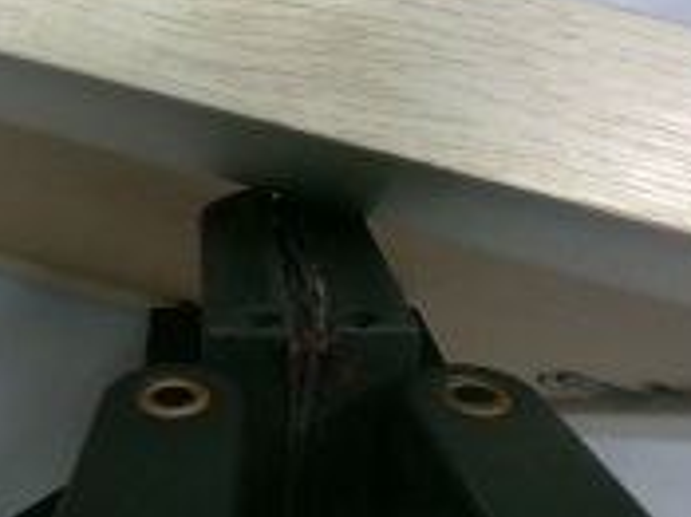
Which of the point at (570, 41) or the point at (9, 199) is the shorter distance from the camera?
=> The point at (570, 41)
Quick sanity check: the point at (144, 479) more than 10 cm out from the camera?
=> No
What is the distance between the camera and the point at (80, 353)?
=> Approx. 24.9 cm
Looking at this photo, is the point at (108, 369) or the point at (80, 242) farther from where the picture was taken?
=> The point at (108, 369)
